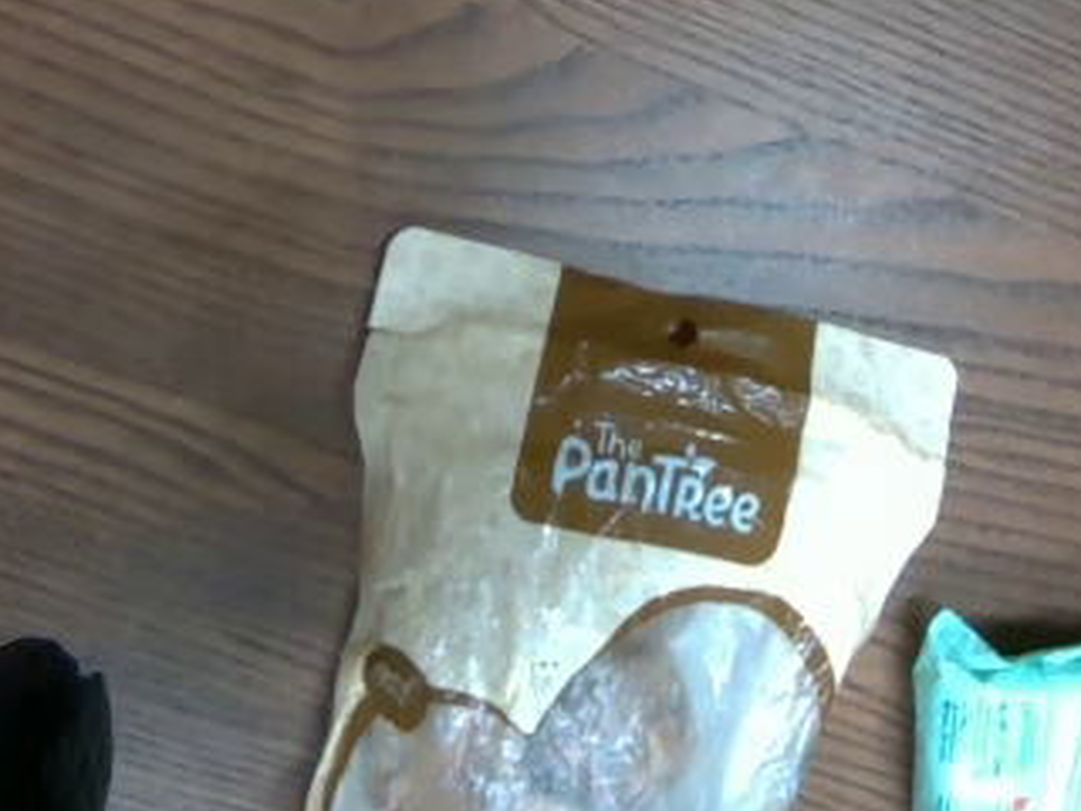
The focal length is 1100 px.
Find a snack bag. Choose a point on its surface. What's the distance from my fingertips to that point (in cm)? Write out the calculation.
Where the fingertips would meet: pixel (609, 707), depth ≈ 9.5 cm
Snack bag: pixel (657, 457), depth ≈ 27.0 cm
Ahead = object depth − fingertip depth = 27.0 − 9.5 = 17.5 cm
Right of the fingertips ≈ 1.0 cm
Down from the fingertips ≈ 0.0 cm
Total distance = √(ahead² + right² + down²) = √(17.5² + 1.0² + 0.0²) = 17.5 cm
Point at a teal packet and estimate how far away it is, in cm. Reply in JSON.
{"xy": [1045, 728], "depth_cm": 28.8}
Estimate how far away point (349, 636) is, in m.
0.281
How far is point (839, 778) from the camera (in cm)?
31.4
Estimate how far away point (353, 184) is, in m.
0.285
